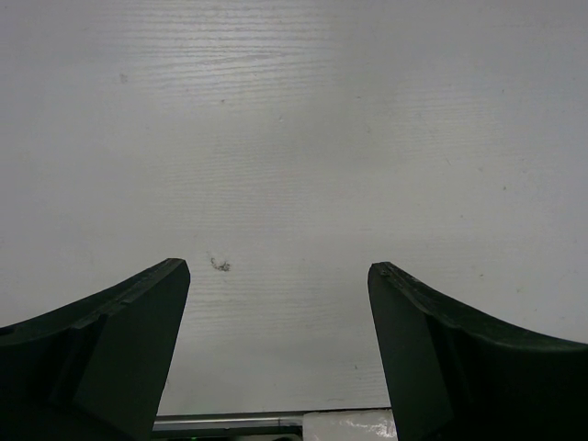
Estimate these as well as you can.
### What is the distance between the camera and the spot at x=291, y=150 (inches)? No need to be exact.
I'd say 11 in.

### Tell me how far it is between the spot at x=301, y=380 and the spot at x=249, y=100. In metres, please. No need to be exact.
Estimated: 0.24 m.

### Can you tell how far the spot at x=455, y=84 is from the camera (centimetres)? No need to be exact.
I'd estimate 27 cm.

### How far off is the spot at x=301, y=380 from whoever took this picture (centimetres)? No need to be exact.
Depth: 31 cm.

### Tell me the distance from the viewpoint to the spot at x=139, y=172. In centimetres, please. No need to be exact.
Looks like 28 cm.

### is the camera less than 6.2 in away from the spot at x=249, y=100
No

